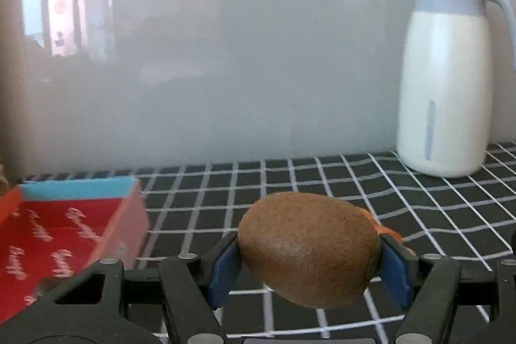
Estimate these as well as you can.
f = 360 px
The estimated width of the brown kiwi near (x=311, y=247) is 5cm.
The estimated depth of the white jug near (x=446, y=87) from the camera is 39cm.
